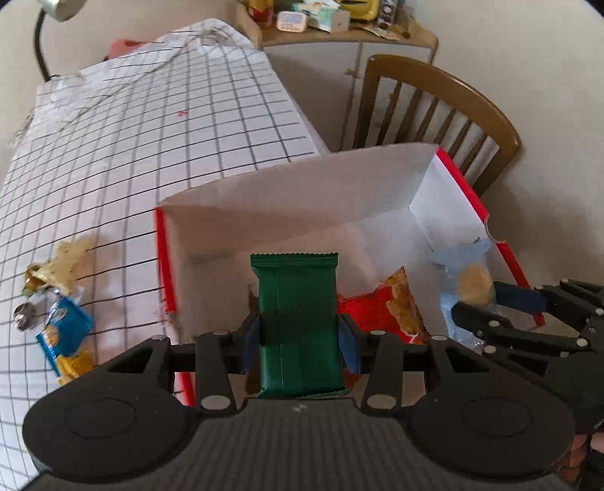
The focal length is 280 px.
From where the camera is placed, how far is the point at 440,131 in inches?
26.26

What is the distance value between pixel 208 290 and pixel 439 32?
103.8 cm

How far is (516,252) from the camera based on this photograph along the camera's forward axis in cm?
71.5

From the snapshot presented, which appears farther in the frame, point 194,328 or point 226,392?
point 194,328

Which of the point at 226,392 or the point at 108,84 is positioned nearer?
the point at 226,392

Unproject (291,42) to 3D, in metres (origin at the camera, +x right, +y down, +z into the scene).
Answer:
(-0.017, -0.544, 0.592)

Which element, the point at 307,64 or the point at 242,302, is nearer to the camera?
the point at 242,302

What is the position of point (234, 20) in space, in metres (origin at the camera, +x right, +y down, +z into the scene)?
(-0.207, -0.745, 0.667)

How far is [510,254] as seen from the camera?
0.200 m

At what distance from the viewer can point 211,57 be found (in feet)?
1.867

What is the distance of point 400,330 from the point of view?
21.2 cm

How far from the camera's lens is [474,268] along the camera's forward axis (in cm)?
18.4

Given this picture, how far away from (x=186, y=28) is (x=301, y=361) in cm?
92.1

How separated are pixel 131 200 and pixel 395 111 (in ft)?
2.463

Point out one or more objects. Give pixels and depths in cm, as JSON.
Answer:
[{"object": "dark green foil snack bar", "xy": [298, 302], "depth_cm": 15.2}]

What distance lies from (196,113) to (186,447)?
20.43 inches

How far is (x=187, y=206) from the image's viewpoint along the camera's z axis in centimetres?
22.3

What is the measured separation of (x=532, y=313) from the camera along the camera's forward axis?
0.153 meters
